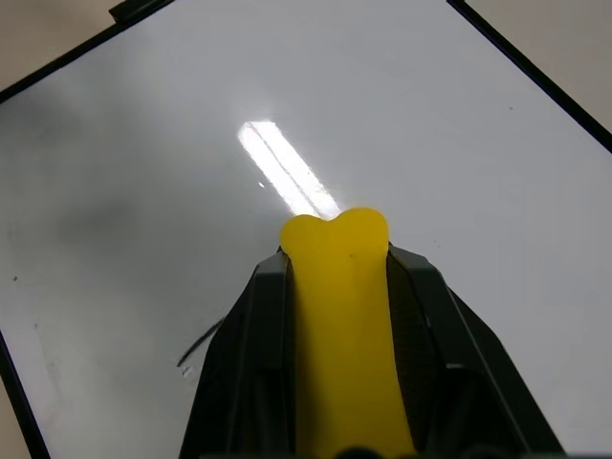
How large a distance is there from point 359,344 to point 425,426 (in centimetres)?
2.3

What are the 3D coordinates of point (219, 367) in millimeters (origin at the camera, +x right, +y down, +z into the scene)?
(-14, 23, 63)

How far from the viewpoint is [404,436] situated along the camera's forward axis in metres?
0.078

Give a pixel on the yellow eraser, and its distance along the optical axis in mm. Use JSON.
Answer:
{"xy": [338, 287], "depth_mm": 91}

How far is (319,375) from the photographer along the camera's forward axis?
0.084 meters

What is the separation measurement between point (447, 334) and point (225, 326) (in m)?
0.040

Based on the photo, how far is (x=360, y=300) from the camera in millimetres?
90

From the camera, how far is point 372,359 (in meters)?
0.085

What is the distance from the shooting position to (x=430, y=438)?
66 mm

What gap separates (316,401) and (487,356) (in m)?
0.038

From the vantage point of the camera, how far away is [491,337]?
6.8cm

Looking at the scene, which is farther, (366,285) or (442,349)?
(366,285)

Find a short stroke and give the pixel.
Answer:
[200,343]

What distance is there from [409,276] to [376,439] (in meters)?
0.035

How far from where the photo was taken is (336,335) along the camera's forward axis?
0.087 meters

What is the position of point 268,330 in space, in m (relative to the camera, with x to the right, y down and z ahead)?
(-0.006, 0.018, 0.067)

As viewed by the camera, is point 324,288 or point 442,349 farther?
point 324,288

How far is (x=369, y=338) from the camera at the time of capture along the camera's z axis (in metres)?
0.087
